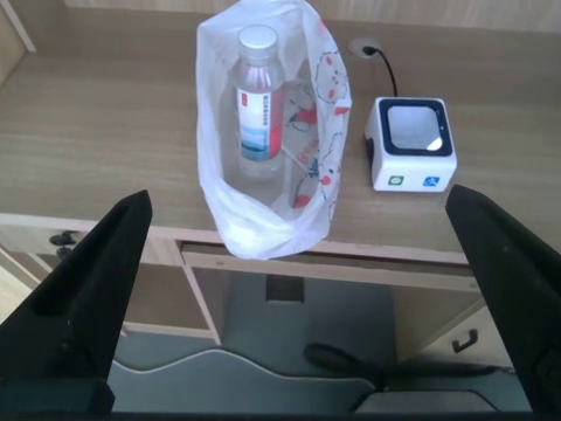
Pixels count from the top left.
[request] Does a 2.3 centimeters opening suffice to grasp the bottle at (257,74) across its width?
[reply] no
